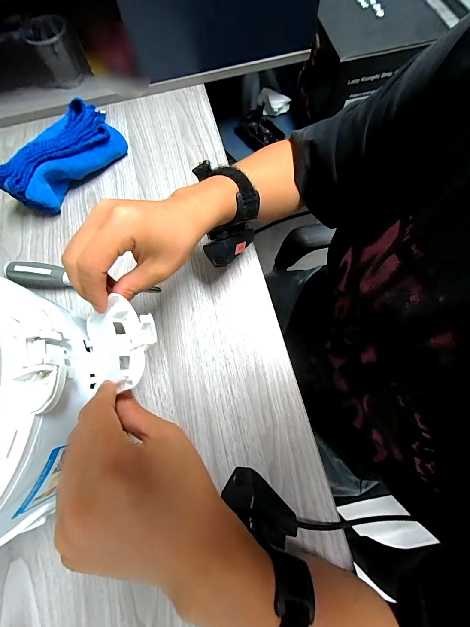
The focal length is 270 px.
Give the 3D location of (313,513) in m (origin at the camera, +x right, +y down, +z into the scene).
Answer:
(0.081, 0.208, 0.288)

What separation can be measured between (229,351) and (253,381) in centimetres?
4.7

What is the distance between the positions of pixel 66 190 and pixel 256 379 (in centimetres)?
40.2

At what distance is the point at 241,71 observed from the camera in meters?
0.47

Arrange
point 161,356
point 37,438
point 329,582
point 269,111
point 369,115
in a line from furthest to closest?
point 269,111 > point 161,356 > point 369,115 > point 329,582 > point 37,438

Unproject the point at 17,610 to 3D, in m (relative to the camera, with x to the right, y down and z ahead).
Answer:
(-0.214, 0.291, 0.267)

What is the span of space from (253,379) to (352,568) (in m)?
0.20

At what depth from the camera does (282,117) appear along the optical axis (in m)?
0.57

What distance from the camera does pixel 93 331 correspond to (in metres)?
0.23

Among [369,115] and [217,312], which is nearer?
[369,115]

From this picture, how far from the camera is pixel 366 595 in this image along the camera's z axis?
216 millimetres

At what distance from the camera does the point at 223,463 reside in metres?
0.30

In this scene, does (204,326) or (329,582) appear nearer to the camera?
(329,582)

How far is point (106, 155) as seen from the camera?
0.40 meters

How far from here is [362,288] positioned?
0.27 metres

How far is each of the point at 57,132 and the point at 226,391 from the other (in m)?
0.43

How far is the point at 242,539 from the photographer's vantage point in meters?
0.17

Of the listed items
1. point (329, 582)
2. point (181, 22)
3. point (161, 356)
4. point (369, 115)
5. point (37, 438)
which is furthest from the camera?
point (181, 22)

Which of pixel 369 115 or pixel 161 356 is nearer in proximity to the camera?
pixel 369 115

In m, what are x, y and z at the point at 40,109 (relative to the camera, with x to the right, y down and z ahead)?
(-0.346, -0.361, 0.456)

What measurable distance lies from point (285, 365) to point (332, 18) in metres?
0.57

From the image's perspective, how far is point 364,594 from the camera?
0.711 feet

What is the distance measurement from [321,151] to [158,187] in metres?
0.25
